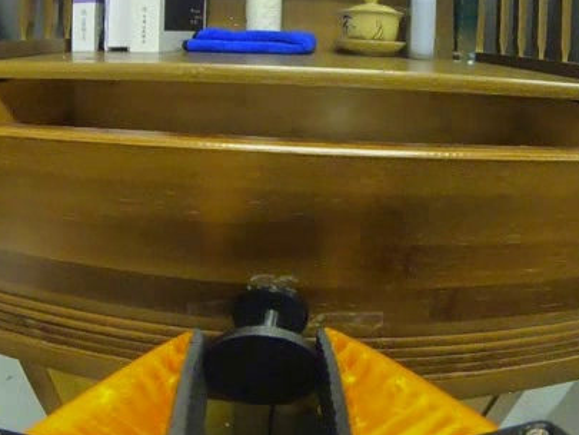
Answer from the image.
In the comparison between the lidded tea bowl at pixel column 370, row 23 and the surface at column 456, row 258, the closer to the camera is the surface at column 456, row 258.
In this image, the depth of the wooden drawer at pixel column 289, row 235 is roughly fourteen centimetres.
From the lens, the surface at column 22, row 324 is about sixteen centimetres away.
